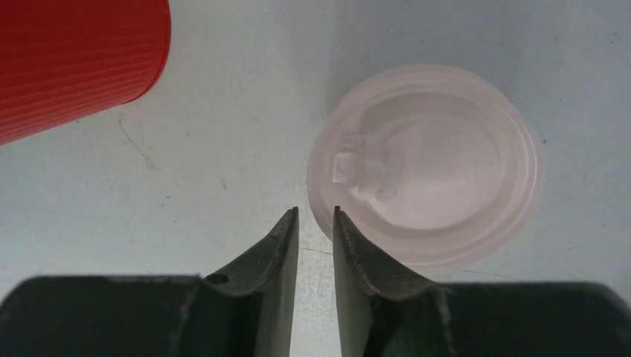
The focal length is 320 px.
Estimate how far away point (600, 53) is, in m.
0.134
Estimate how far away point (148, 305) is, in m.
0.031
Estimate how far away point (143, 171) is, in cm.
21.2
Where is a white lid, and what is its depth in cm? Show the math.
Position in the image: (425, 165)
Endpoints: (326, 127), (535, 206)
Apparent size = sqrt((535 - 326)**2 + (206 - 127)**2) = 223 px
Physical size ~ 9.4 cm
Depth = focal length * physical size / apparent size = 320 * 9.4 / 223 = 13.5 cm
